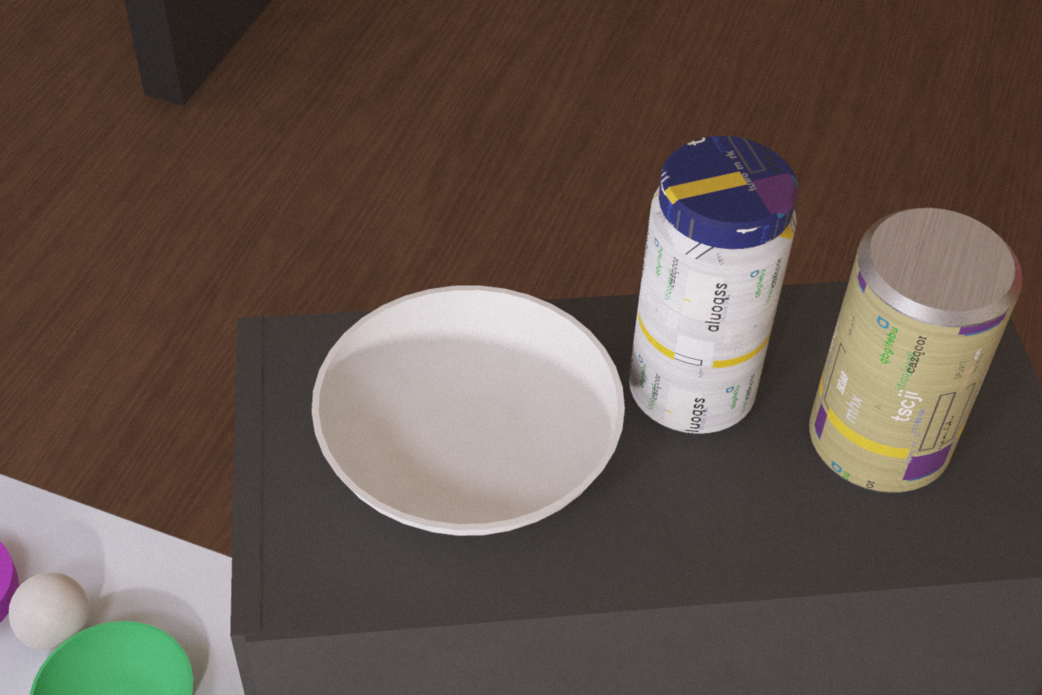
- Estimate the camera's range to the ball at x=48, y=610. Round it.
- 124 centimetres, roughly.
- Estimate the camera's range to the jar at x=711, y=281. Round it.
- 60 centimetres, roughly.
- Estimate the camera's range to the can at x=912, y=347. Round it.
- 59 centimetres, roughly.
